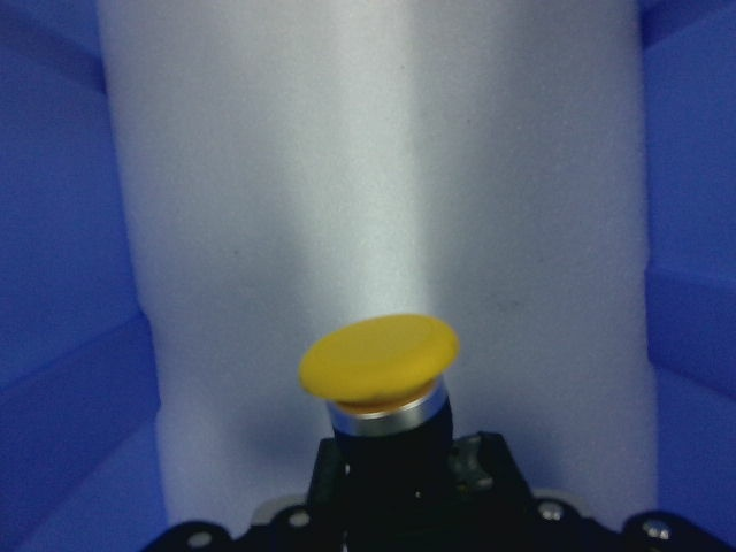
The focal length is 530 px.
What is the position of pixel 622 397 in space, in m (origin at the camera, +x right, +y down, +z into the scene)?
(0.089, 0.043, 0.188)

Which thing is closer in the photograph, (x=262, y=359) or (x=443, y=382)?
(x=443, y=382)

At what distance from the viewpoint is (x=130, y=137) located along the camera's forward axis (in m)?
0.174

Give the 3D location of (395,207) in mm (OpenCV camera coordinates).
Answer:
(8, -23, 179)

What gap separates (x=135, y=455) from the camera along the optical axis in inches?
6.52

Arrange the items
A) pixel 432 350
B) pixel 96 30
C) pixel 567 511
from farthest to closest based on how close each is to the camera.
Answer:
pixel 96 30 → pixel 432 350 → pixel 567 511

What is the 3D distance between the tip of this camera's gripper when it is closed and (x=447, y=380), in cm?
3.6

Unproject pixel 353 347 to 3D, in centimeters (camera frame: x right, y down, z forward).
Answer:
(-0.5, 2.0, 14.7)

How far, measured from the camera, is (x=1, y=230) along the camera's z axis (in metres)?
0.116

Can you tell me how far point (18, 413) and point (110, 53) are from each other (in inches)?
4.54

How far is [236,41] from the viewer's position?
17.2 cm

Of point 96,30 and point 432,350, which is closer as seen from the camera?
point 432,350

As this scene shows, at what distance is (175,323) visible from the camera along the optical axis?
18.1 cm

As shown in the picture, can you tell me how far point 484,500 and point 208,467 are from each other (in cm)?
10.4

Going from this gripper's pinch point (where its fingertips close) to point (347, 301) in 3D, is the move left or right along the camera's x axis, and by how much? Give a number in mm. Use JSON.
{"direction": "left", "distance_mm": 19}

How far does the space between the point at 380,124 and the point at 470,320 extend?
0.073 metres

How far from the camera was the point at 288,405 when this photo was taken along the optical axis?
185 millimetres

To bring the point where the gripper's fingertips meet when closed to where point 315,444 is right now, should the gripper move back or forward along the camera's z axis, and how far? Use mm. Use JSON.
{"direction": "forward", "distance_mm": 26}

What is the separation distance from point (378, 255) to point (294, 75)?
2.56 inches

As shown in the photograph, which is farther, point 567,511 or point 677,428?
point 677,428

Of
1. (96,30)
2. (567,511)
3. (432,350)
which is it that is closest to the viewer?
(567,511)

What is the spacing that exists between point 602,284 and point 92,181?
0.166 metres

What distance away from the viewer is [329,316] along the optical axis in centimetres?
18.2

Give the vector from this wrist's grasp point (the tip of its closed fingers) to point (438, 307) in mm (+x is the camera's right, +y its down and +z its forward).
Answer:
(12, -47, 22)

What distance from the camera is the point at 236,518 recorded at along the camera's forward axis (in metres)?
0.188

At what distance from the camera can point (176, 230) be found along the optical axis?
177mm

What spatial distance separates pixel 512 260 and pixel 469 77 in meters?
0.062
